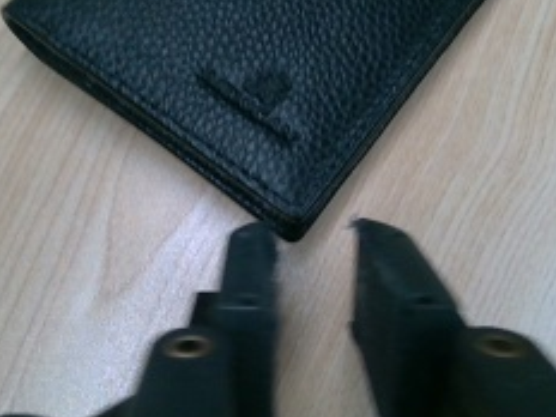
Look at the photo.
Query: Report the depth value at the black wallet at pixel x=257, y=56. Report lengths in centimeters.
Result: 12.9 centimeters.
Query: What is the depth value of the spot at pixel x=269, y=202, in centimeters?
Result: 11.9 centimeters.
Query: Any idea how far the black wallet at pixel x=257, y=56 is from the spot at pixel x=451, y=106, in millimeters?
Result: 54 millimeters.
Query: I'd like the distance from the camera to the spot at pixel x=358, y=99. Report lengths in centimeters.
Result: 12.4 centimeters.
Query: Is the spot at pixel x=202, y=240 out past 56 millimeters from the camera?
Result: Yes.
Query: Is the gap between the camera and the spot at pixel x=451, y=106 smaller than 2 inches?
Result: No.
